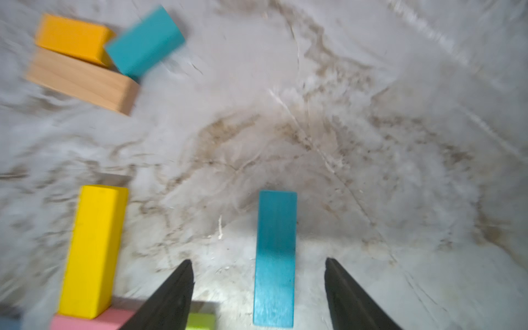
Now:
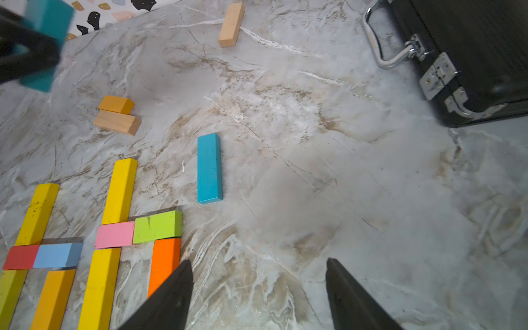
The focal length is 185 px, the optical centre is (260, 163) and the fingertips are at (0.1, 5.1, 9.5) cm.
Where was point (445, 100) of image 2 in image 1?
out of view
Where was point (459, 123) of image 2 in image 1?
out of view
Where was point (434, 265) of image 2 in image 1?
out of view
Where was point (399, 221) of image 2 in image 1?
out of view
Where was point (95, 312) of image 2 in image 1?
out of view
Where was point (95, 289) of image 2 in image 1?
out of view
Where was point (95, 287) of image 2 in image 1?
out of view
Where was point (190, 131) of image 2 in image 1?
[237, 160]
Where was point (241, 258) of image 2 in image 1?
out of view
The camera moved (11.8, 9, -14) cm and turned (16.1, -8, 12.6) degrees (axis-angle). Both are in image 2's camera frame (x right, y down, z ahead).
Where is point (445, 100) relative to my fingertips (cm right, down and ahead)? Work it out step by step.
In image 1: out of view, so can't triangulate
Depth ≈ 19.4 cm
Right of the camera ≈ 19.5 cm
Down from the camera ≈ -6.2 cm
From the fingertips = (right, down, depth) − fingertips = (19.5, -6.2, 19.4) − (0.1, 5.1, 9.5) = (19.4, -11.3, 9.9) cm
Between the fingers? no
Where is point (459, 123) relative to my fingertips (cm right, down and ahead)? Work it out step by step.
In image 1: out of view, so can't triangulate
Depth ≈ 19.1 cm
Right of the camera ≈ 20.6 cm
Down from the camera ≈ -3.9 cm
From the fingertips = (right, down, depth) − fingertips = (20.6, -3.9, 19.1) − (0.1, 5.1, 9.5) = (20.5, -9.0, 9.6) cm
Between the fingers? no
